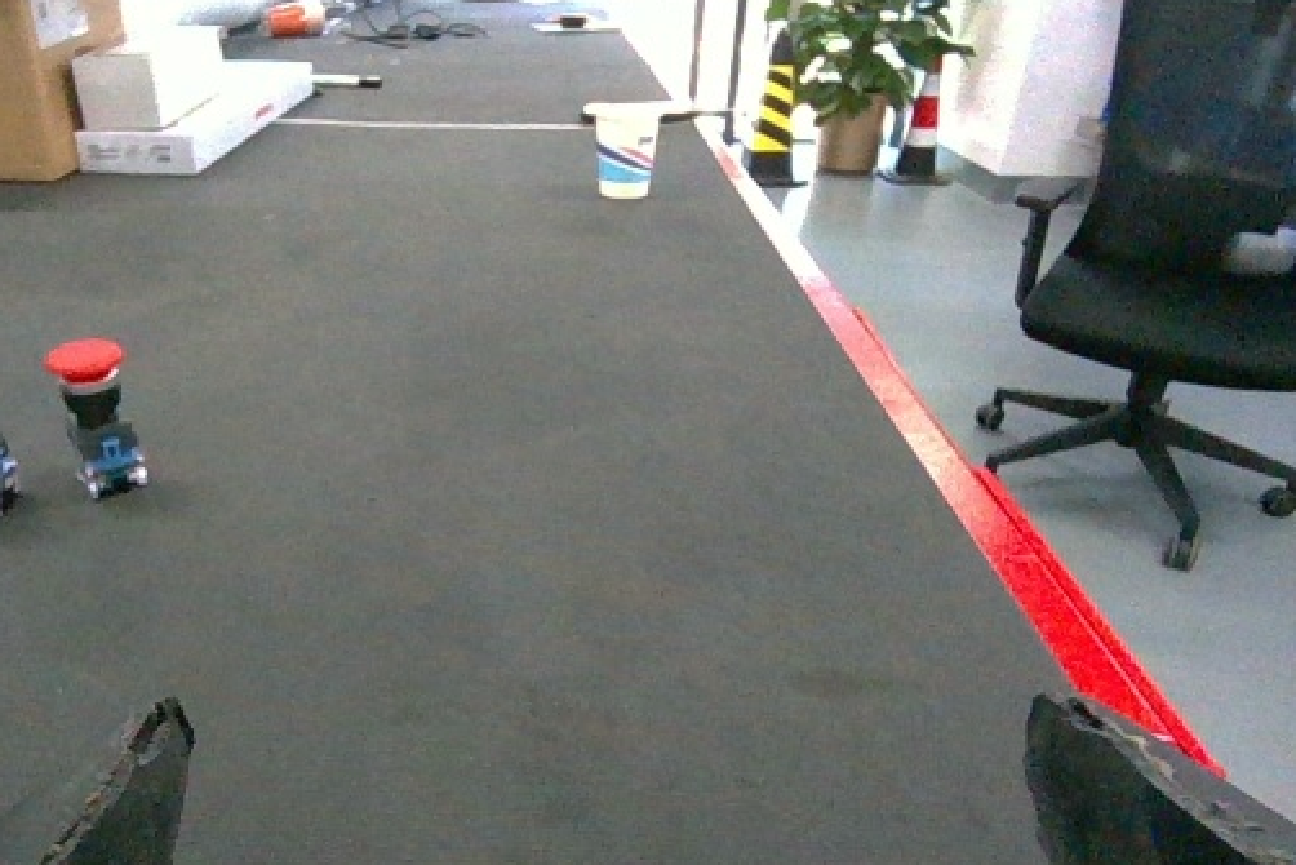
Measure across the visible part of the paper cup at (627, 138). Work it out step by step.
Real size ≈ 9.1 cm
Endpoints: (627, 107), (627, 197)
Size in pixels = 197 - 107 = 90 px
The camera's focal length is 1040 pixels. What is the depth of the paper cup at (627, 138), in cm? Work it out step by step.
Depth = focal length × real size / size in pixels = 1040 × 9.1 / 90 = 105.2 cm
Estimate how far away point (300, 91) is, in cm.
153.9
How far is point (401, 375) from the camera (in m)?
0.712
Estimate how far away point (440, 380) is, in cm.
70.5
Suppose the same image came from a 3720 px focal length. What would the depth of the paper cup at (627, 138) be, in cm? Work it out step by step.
Depth = focal length × real size / size in pixels = 3720 × 9.1 / 90 = 376.1 cm
